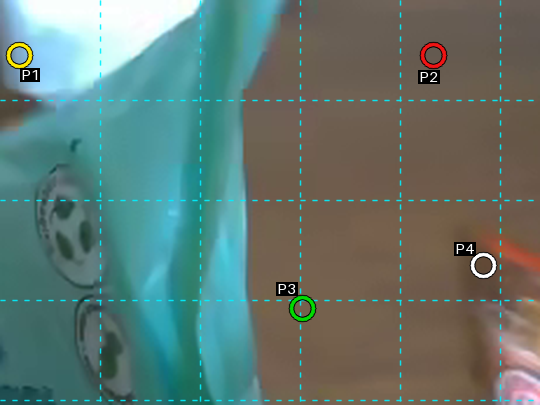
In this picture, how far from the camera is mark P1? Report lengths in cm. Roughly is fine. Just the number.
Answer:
34
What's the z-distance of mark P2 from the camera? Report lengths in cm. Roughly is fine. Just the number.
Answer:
47
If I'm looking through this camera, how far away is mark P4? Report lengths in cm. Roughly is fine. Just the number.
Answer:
42
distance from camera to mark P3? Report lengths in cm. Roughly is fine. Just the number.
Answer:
37
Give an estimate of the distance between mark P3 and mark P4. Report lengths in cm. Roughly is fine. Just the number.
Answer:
11
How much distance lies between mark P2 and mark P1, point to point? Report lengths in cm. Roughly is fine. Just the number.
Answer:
24
